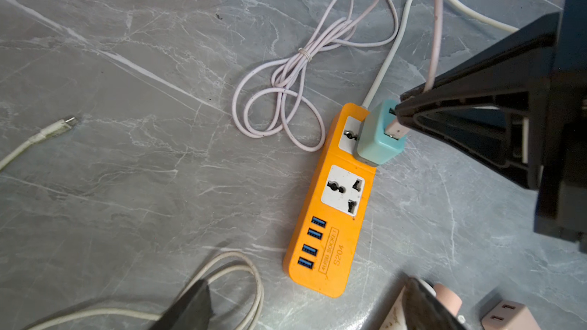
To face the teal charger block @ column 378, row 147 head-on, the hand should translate 2.2 inches right and 0.0 inches up.
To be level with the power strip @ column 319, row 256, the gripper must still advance 3.1 inches.
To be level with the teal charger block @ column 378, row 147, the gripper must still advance 4.6 inches.
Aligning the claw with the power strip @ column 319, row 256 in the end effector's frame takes 0.4 inches right and 2.8 inches down.
